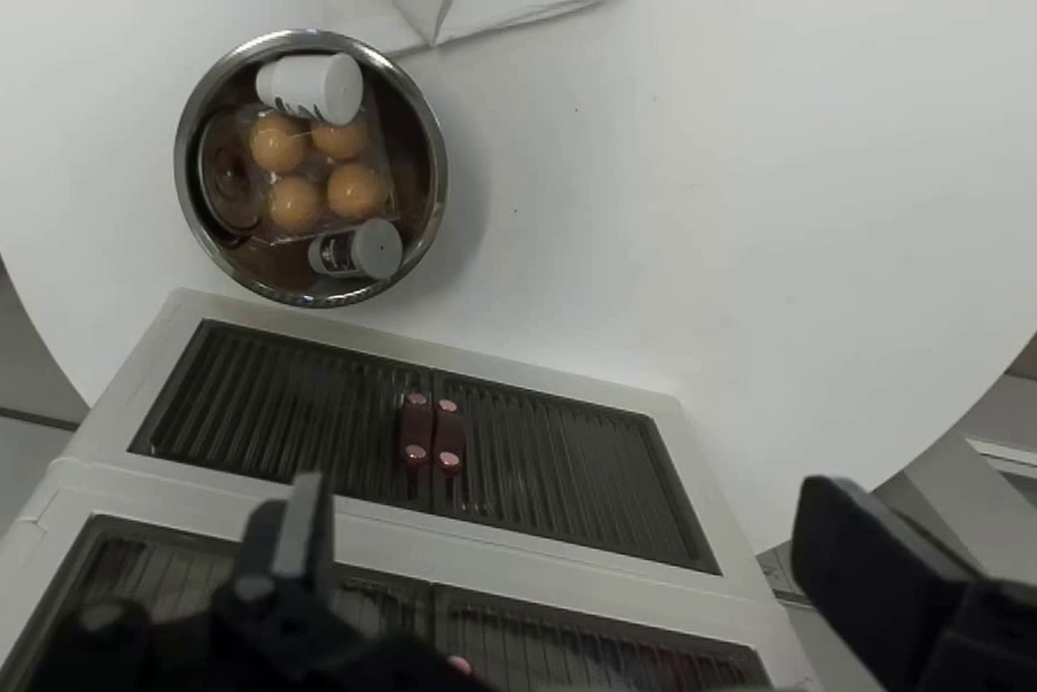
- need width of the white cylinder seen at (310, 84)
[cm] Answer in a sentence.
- In reality, the white cylinder seen at (310, 84) is 4.1 cm wide.
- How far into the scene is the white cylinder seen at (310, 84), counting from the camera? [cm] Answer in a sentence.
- From where the picture was taken, the white cylinder seen at (310, 84) is about 56.3 cm away.
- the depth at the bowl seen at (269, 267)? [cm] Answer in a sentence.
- In camera coordinates, the bowl seen at (269, 267) has a depth of 66.3 cm.
